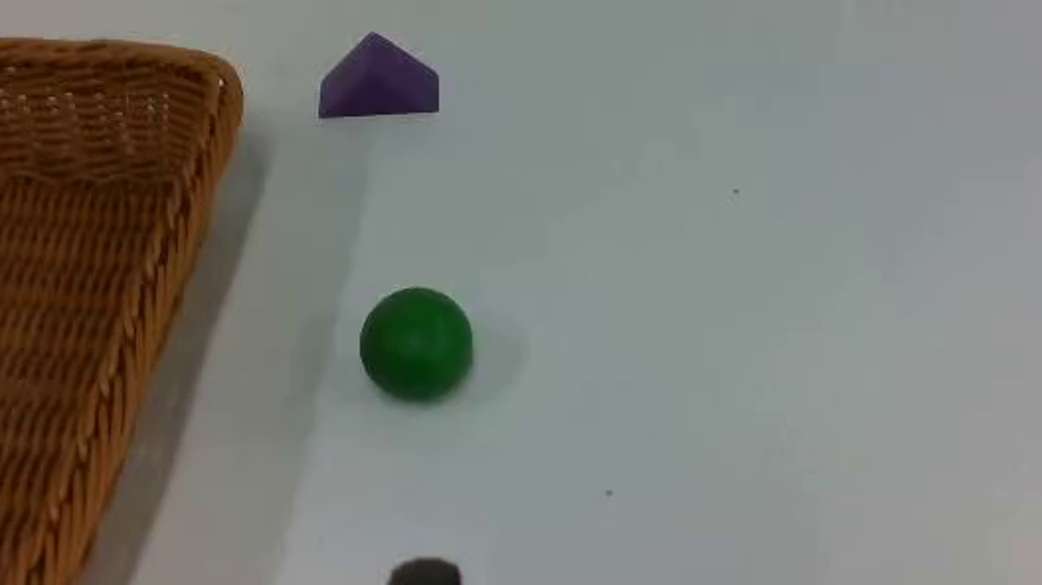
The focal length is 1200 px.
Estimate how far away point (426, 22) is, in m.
0.640
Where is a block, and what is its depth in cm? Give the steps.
Pixel: (376, 78)
Edge pixels: (325, 75), (437, 75)
Size in the image = 437 - 325 = 112 px
Real size ≈ 5.6 cm
Depth = focal length * real size / size in the image = 1200 * 5.6 / 112 = 60.0 cm
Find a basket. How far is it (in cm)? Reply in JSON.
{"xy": [4, 305], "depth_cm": 50.7}
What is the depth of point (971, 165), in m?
0.549
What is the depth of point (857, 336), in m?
0.485
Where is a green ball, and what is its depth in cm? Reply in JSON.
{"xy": [414, 346], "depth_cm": 44.7}
